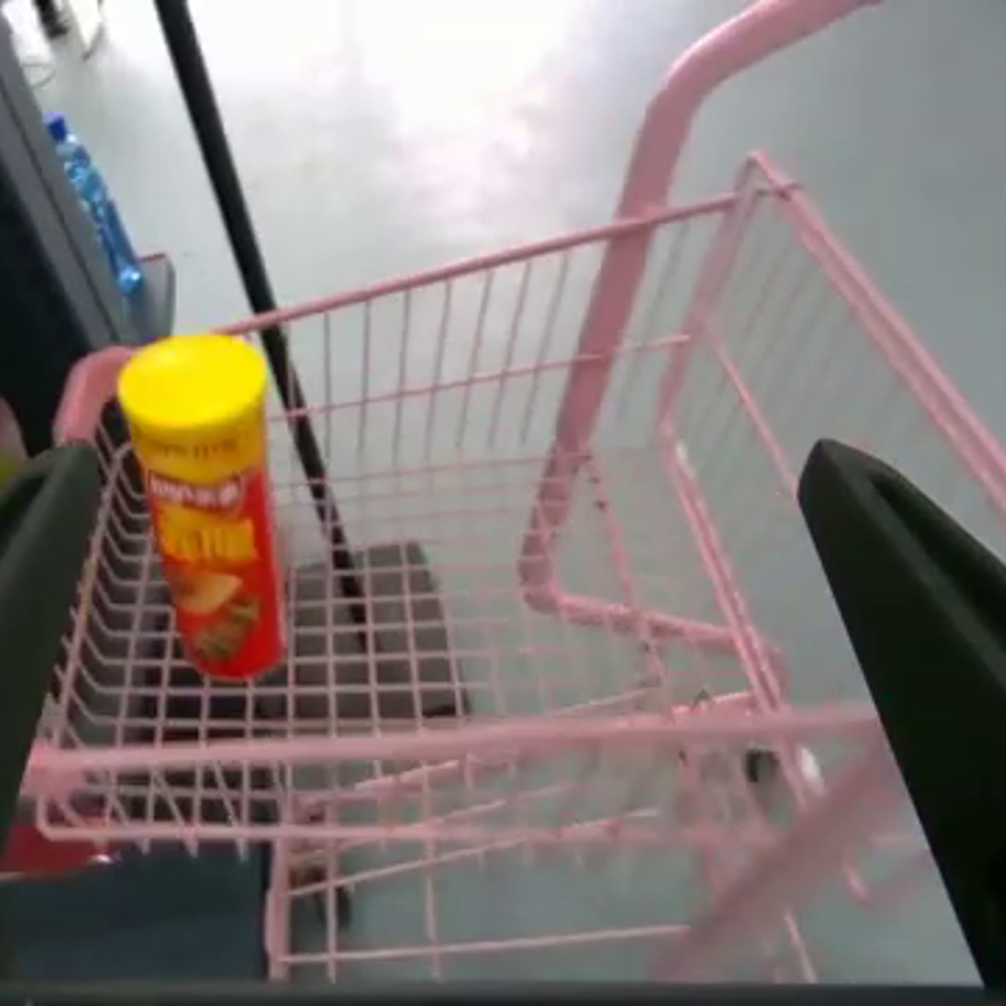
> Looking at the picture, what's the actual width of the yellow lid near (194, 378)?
6.8 cm
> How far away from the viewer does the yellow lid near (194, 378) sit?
42.8 cm
